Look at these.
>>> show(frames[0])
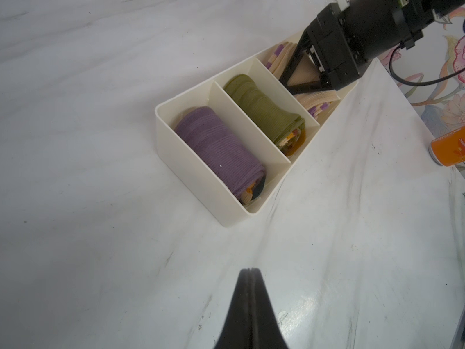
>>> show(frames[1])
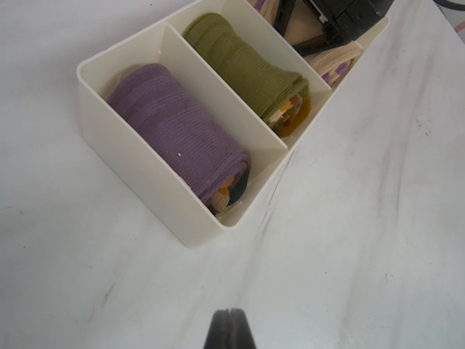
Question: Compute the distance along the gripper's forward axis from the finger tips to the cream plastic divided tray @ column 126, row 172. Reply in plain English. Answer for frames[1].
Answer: Around 11.5 cm to go.

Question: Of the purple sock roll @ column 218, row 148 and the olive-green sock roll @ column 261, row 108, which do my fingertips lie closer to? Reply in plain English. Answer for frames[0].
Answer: Looks like the purple sock roll.

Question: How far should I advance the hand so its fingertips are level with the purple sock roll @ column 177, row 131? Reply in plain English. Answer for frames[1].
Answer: About 10.8 cm along the axis.

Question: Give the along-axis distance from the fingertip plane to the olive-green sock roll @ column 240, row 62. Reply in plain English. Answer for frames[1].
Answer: 16.7 cm more.

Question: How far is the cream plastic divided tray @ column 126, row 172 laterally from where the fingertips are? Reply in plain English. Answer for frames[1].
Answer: For the cream plastic divided tray @ column 126, row 172: 6.8 cm to the left.

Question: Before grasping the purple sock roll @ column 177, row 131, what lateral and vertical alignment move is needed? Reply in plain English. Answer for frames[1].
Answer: 3.0 cm to the left and 2.0 cm up, then it's aligned.

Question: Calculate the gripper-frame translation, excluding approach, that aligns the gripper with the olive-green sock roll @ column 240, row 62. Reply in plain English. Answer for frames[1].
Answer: You'd go 1.1 cm to the right and 4.9 cm up.

